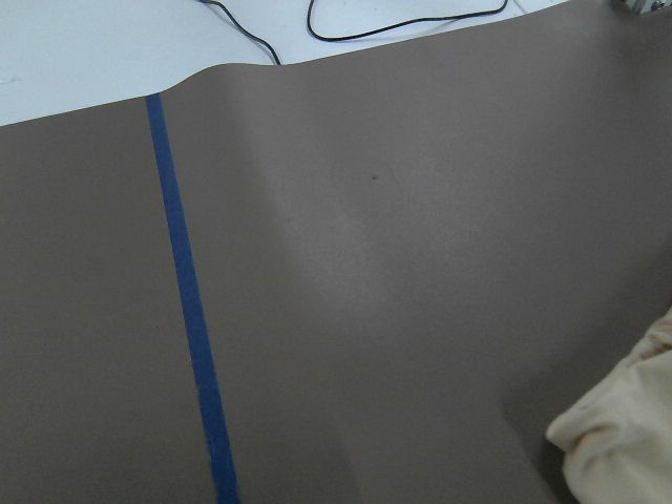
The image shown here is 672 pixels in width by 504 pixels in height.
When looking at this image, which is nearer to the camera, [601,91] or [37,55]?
[601,91]

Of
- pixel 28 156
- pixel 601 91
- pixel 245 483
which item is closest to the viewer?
pixel 245 483

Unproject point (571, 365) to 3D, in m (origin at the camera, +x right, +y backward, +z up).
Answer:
(0.114, -0.237, -0.054)

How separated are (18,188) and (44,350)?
4.41 inches

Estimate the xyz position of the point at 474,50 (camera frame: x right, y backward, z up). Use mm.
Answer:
(101, -359, 150)

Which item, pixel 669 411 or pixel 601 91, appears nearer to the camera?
pixel 669 411

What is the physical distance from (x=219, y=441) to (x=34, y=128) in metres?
0.243

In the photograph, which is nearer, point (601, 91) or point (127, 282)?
point (127, 282)

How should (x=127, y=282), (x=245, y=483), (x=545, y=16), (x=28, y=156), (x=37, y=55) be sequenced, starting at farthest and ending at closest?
(x=37, y=55), (x=545, y=16), (x=28, y=156), (x=127, y=282), (x=245, y=483)

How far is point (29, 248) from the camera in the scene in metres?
0.271

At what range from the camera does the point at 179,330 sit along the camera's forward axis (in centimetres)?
24.6

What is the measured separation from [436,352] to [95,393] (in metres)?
0.164

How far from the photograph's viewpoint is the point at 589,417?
22.2 cm

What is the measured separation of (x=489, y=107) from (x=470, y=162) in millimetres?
52

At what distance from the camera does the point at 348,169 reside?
0.985ft

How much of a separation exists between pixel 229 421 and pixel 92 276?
0.111m

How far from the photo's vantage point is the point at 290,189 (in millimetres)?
292

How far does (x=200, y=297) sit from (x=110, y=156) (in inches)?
4.73

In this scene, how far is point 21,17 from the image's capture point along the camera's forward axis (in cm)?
55.3

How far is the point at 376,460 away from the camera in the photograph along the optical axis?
0.705 feet

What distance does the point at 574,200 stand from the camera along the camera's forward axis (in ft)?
0.947

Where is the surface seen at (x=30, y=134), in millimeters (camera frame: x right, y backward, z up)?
(-198, -315, 78)

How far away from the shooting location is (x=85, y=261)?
267mm
